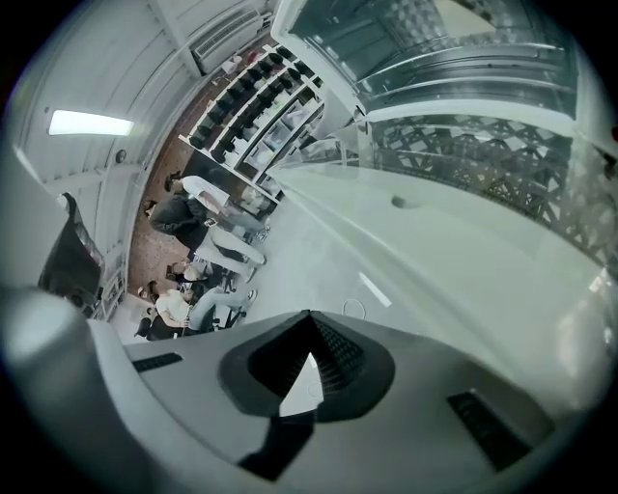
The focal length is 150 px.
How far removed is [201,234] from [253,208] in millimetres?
1590

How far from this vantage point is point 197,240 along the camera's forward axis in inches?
56.30

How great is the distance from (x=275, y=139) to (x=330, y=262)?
2197mm

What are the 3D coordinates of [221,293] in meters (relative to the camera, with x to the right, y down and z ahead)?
(-1.167, 0.658, 1.662)

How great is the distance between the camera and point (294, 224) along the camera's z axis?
1.912m

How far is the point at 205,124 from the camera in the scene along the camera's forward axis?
5.251 ft

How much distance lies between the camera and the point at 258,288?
6.019 ft

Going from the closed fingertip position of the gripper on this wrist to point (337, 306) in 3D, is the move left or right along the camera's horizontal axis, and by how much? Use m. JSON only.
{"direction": "right", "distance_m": 0.184}

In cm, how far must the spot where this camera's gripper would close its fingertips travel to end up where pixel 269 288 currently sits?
167.8

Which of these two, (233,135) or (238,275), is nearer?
(233,135)

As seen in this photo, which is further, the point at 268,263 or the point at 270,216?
the point at 270,216

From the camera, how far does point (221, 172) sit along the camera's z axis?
86.30 inches

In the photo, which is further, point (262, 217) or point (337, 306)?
point (262, 217)

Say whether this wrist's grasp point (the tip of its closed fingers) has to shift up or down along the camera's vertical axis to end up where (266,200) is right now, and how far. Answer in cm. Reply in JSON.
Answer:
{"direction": "up", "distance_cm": 88.0}

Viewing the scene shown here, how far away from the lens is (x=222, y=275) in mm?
2613

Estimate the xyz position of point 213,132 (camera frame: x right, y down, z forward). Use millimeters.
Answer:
(-1570, -1774, 1746)

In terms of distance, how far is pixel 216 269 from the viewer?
2.448 metres

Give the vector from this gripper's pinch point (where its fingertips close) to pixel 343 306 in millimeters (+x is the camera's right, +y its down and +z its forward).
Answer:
(217, 370, 813)

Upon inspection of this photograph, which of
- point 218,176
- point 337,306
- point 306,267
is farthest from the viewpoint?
point 218,176

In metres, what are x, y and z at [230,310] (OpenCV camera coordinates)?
(-1.268, 1.047, 1.987)

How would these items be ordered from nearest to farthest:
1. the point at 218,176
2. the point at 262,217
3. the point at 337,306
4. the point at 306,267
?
the point at 337,306, the point at 306,267, the point at 218,176, the point at 262,217

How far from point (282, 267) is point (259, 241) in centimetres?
115.9

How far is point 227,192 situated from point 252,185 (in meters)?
0.535

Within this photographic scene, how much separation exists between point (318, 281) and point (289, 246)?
71.1 cm

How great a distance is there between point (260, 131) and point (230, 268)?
7.261 ft

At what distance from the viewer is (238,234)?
332.2 centimetres

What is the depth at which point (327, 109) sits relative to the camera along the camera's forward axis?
25.25 inches
